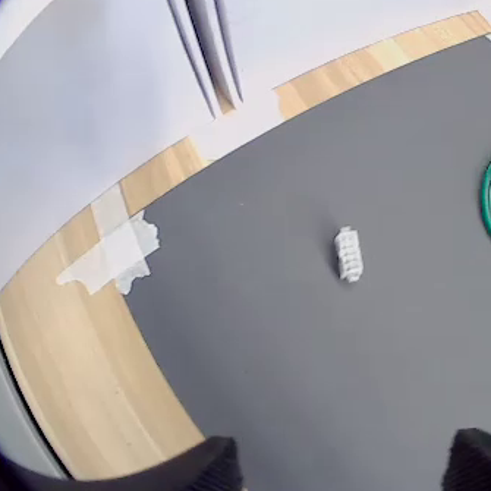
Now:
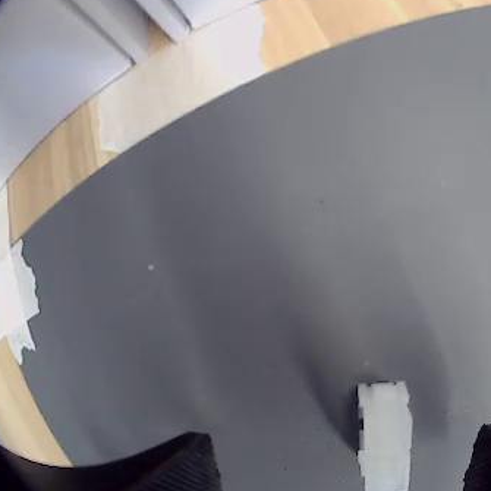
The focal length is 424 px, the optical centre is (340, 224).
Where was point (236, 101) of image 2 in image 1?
[272, 135]
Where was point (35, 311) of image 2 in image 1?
[155, 247]
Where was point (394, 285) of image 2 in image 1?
[345, 196]
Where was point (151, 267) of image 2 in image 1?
[241, 205]
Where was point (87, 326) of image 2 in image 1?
[200, 242]
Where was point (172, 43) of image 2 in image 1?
[233, 109]
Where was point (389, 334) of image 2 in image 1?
[346, 216]
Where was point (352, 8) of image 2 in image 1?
[314, 90]
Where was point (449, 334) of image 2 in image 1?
[371, 214]
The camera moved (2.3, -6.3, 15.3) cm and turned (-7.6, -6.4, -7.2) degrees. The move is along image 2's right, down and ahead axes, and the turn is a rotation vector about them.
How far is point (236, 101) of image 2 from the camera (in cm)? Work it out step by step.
Match in image 1: (272, 135)
Lens distortion: too large to triangulate
Estimated depth ≈ 10.6 cm
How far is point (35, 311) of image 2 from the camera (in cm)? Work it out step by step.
Match in image 1: (155, 247)
Lens distortion: too large to triangulate
Estimated depth ≈ 10.2 cm
